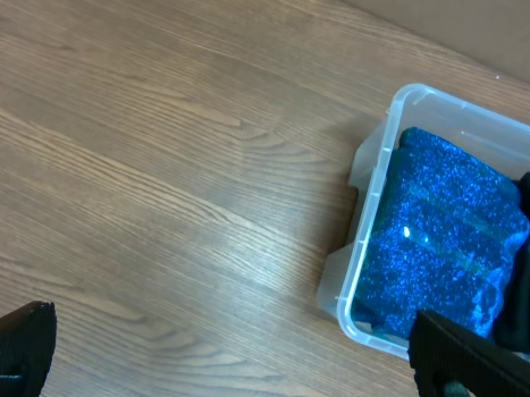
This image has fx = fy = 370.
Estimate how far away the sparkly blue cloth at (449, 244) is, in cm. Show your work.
True size ≈ 14.5 cm
Endpoints: (375, 224), (512, 261)
Size in pixels = √((512 − 375)² + (261 − 224)²) = 142 px
Distance from the camera = focal length × true size / size in pixels = 370 × 14.5 / 142 = 37.8 cm
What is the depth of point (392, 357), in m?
0.460
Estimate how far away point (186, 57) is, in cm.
52.6
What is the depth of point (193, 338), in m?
0.444
